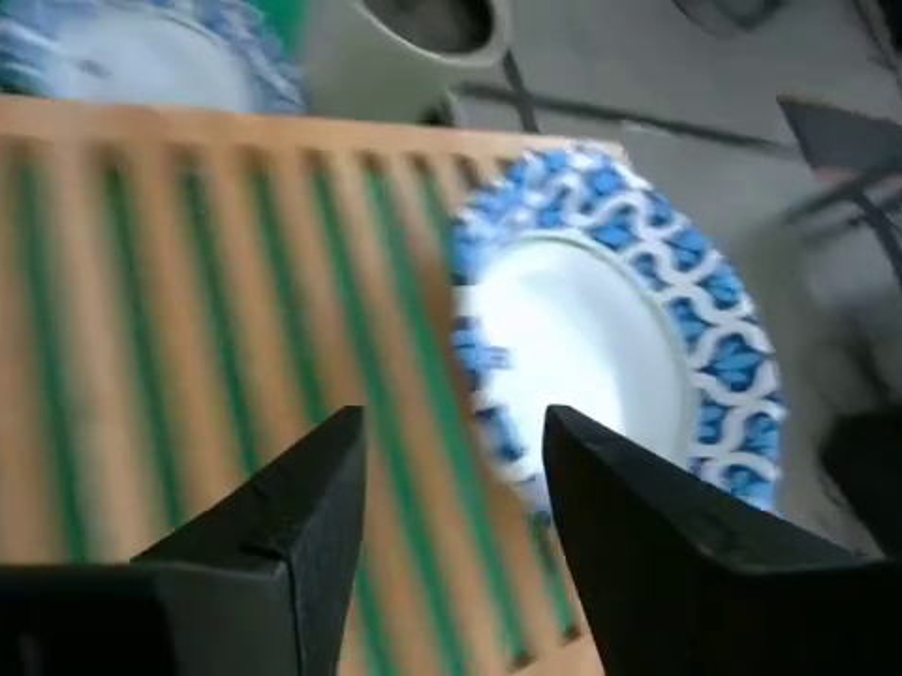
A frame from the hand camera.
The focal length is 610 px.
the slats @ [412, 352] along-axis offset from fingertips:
146 mm
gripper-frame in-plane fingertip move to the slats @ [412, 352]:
left: 10 mm, down: 41 mm
